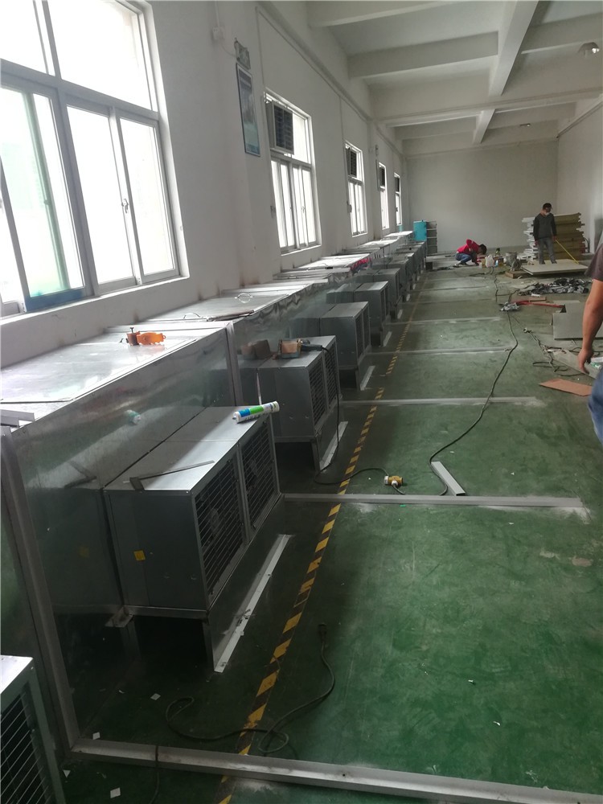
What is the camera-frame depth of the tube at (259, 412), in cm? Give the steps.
Edge pixels: (232, 418), (278, 404)
True size across the line of sight ≈ 24.3 cm
Size in the image = √((278 − 232)² + (418 − 404)²) = 48 px
Focal length ≈ 600 px
Distance from the camera = focal length × true size / size in the image = 600 × 24.3 / 48 = 303.8 cm
